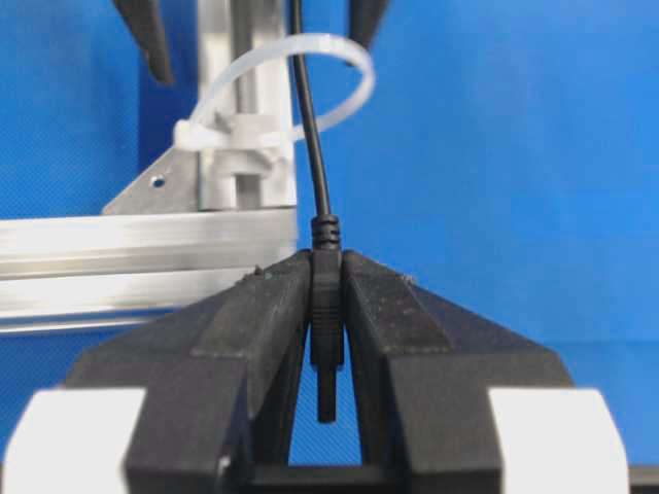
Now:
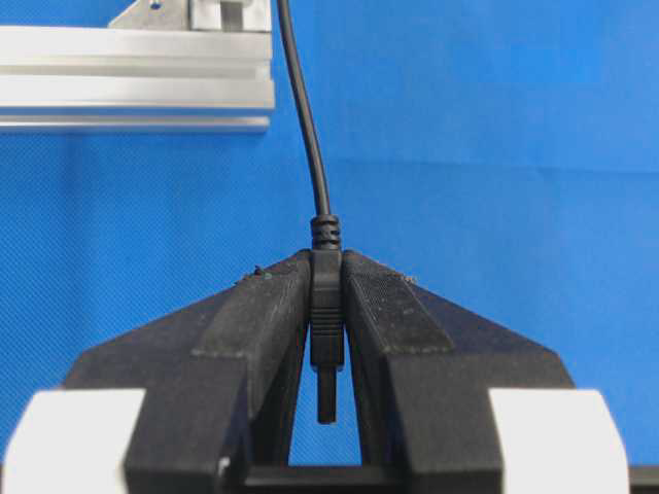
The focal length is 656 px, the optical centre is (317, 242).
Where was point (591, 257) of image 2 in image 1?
out of view
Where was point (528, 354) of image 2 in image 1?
on the gripper
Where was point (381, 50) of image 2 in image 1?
[428, 210]
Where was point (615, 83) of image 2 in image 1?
out of view
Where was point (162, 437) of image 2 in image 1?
on the gripper
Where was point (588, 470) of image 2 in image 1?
on the gripper
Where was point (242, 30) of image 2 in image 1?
[260, 207]
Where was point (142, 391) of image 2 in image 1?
on the gripper
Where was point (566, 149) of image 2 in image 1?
out of view
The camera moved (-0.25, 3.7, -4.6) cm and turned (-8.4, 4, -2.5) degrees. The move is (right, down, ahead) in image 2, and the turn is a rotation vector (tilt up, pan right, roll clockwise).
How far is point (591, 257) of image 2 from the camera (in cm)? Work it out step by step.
Same point in image 1: out of view, so can't triangulate
Depth ≈ 27.9 cm
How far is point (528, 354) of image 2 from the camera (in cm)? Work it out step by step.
Same point in image 1: it moves with the camera, so can't triangulate
Depth ≈ 7.5 cm
